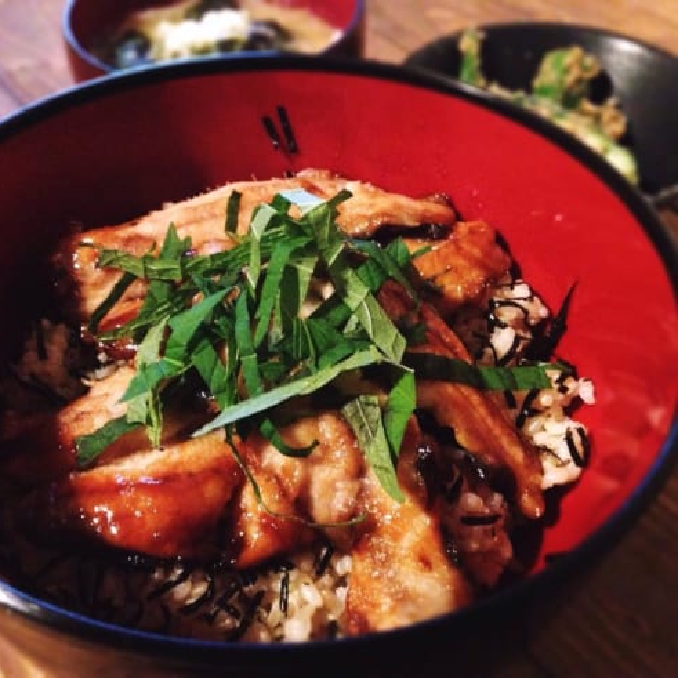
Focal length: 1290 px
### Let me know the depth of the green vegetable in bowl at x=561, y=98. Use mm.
Around 388 millimeters.

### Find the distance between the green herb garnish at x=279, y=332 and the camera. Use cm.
Around 23.6 centimeters.

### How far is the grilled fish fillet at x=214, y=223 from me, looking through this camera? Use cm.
Around 26.2 centimeters.

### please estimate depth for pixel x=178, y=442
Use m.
Around 0.234 meters.

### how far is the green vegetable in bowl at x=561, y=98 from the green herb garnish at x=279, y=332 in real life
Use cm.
Around 18.9 centimeters.

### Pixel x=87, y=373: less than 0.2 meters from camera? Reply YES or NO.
NO.

